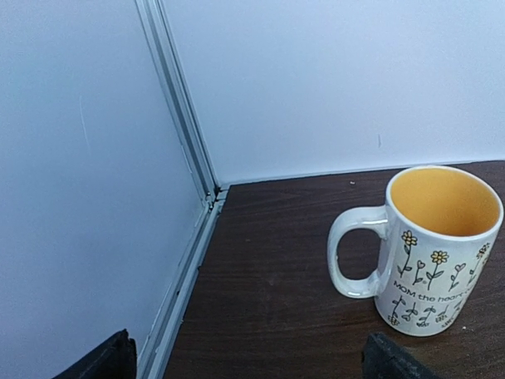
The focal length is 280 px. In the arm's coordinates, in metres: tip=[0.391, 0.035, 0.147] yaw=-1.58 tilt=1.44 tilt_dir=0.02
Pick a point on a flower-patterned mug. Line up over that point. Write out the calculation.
Flower-patterned mug: at (437, 223)
Spot straight below the gripper: below the picture
Offset right in the picture ≈ 0.150 m
Offset up in the picture ≈ 0.113 m
Picture right, in the arm's axes = (cos(yaw), sin(yaw)) = (cos(-1.58), sin(-1.58)) = (-0.009, -1.000)
Picture up, in the arm's axes = (-sin(yaw), cos(yaw)) = (1.000, -0.009)
Move = offset right × picture right + offset up × picture up = 0.150 × (-0.009, -1.000) + 0.113 × (1.000, -0.009) = (0.112, -0.151) m
Goal = tip + move = (0.391, 0.035) + (0.112, -0.151) = (0.503, -0.116) m
Distance to move = √(0.112² + (-0.151)²) = 0.188 m
Lined up before moving (within 0.02 m)? 0.188 ≥ 0.02, so no
